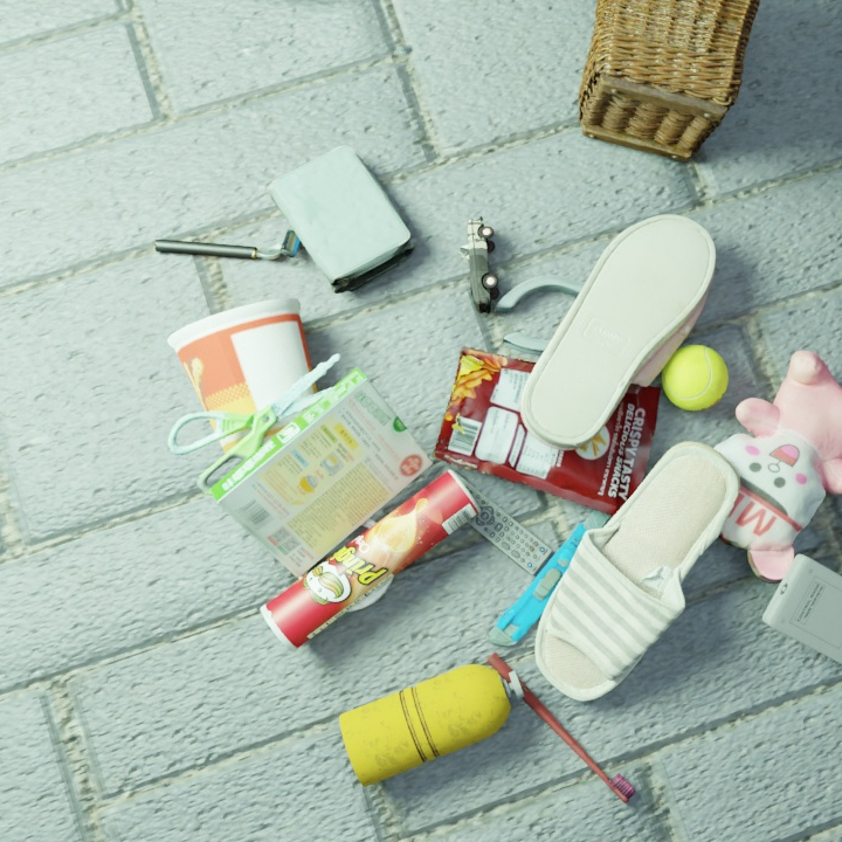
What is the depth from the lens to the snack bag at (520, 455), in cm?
104.5
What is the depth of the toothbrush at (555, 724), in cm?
102.6
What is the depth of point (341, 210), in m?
1.039
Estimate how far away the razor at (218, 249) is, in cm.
107.0
